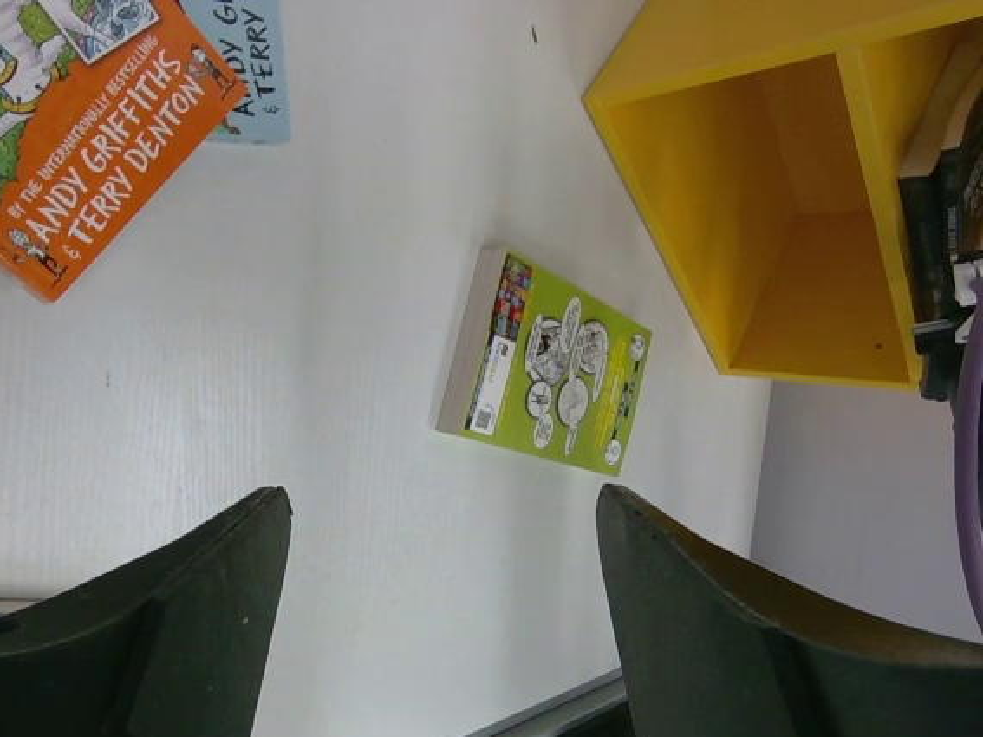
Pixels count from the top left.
Would you say the green book @ (545, 377) is left or right of the gripper?
right
What is the depth gap between the gripper fingertips and the blue book @ (241, 26), along the approach direction only? [metres] Number only.
0.272
Does the orange book @ (33, 120) lie closer than 0.6 m to the tips of the claw? (Y/N)
Y
Am I to the right of the blue book @ (241, 26), meaning I should slide left? (Y/N)
Y
fingertips to the green book @ (545, 377), forward component along the gripper's axis only? [metres] Number only.
0.263
